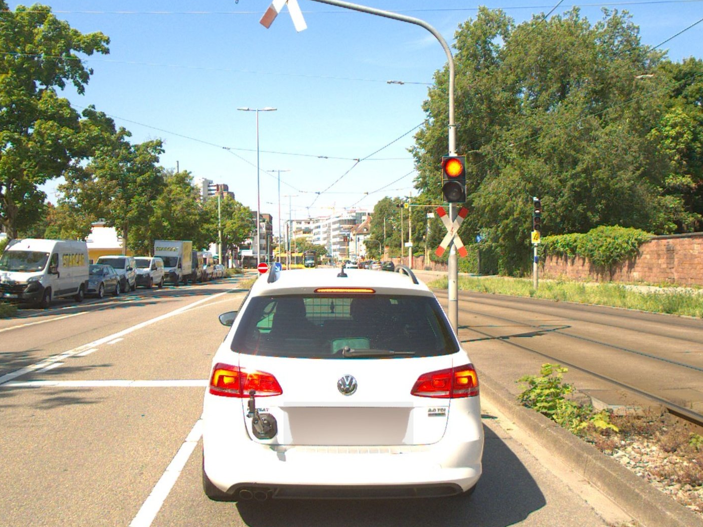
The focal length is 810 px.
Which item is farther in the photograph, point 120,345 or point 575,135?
point 575,135

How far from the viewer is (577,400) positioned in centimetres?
813

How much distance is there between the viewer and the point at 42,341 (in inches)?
623

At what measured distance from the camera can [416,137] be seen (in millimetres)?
59765

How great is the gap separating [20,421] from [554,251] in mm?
43693

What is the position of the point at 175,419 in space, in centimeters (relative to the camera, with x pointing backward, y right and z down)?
(-781, -170, 143)

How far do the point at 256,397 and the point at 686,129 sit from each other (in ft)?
255

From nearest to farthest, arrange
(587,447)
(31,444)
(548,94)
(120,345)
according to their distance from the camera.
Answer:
1. (587,447)
2. (31,444)
3. (120,345)
4. (548,94)

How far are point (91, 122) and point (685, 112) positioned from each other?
6056 centimetres

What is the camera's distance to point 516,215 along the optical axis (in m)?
51.7

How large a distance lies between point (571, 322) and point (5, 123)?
86.5 ft

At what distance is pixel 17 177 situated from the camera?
32.5 m

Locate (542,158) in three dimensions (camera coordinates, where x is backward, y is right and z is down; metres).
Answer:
(-53.77, 12.56, -6.56)

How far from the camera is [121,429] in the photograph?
24.3 feet

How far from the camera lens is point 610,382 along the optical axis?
9223 mm

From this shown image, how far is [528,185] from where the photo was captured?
51589mm

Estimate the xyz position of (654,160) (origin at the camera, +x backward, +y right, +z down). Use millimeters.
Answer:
(-58022, 21368, -6917)

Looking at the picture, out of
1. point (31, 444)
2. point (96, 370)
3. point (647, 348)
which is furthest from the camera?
point (647, 348)

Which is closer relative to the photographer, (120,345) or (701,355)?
(701,355)

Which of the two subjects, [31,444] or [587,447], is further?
[31,444]

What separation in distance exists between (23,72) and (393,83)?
1924 centimetres

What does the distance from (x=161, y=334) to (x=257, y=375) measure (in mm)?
12300

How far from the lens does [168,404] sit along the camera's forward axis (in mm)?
8552
